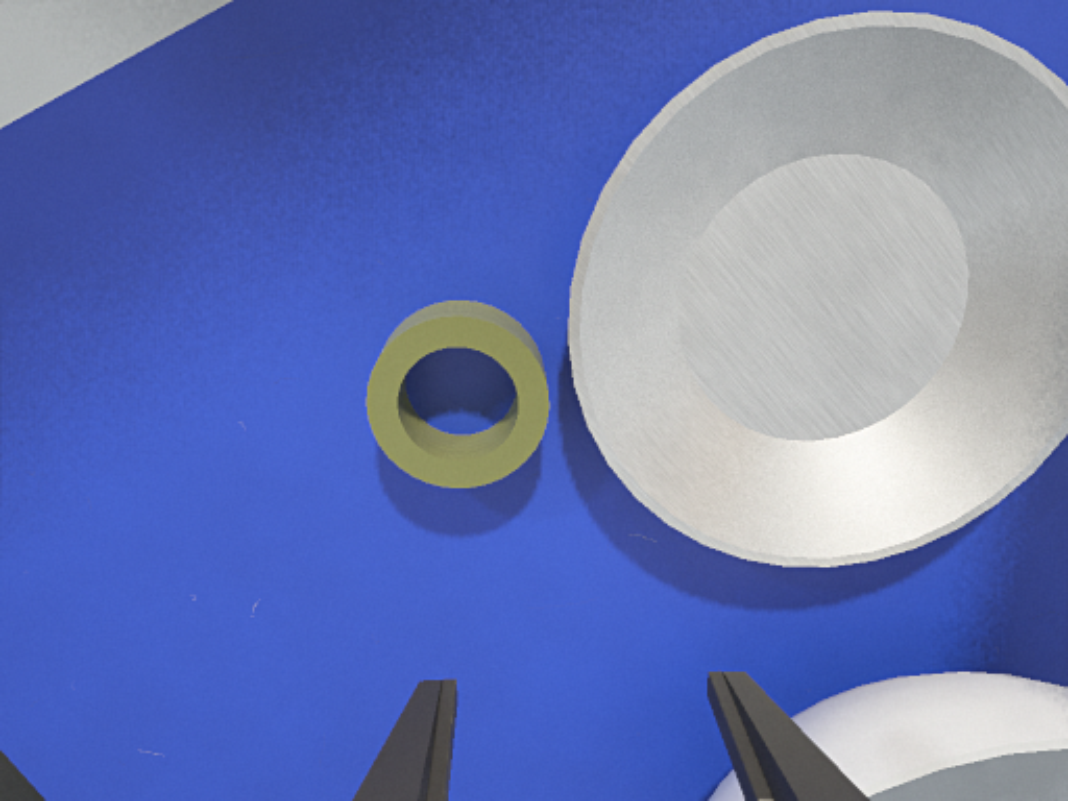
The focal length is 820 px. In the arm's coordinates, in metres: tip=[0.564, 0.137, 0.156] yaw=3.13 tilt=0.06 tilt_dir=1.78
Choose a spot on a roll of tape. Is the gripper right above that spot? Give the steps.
Roll of tape: pixel (453, 449)
Where the gripper would land: (547, 440)
Gap right in the picture ≈ -0.027 m
Gap up in the picture ≈ 0.003 m
Picture right, in the arm's axes = (cos(yaw), sin(yaw)) = (cos(3.13), sin(3.13)) = (-1.000, 0.012)
Picture up, in the arm's axes = (-sin(yaw), cos(yaw)) = (-0.012, -1.000)
Move = gap right × picture right + gap up × picture up = -0.027 × (-1.000, 0.012) + 0.003 × (-0.012, -1.000) = (0.027, -0.003) m
New position = tip + move = (0.564, 0.137) + (0.027, -0.003) = (0.591, 0.134) m
Length of the move = √(0.027² + (-0.003)²) = 0.027 m
Lined up (within 0.02 m)? 0.027 ≥ 0.02, so no
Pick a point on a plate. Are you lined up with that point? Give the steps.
Plate: pixel (833, 290)
Where the gripper would land: (547, 440)
Gap right in the picture ≈ 0.079 m
Gap up in the picture ≈ 0.043 m
Picture right, in the arm's axes = (cos(yaw), sin(yaw)) = (cos(3.13), sin(3.13)) = (-1.000, 0.012)
Picture up, in the arm's axes = (-sin(yaw), cos(yaw)) = (-0.012, -1.000)
Move = gap right × picture right + gap up × picture up = 0.079 × (-1.000, 0.012) + 0.043 × (-0.012, -1.000) = (-0.080, -0.042) m
New position = tip + move = (0.564, 0.137) + (-0.080, -0.042) = (0.484, 0.095) m
Length of the move = √((-0.080)² + (-0.042)²) = 0.090 m
Lined up (within 0.02 m)? 0.090 ≥ 0.02, so no
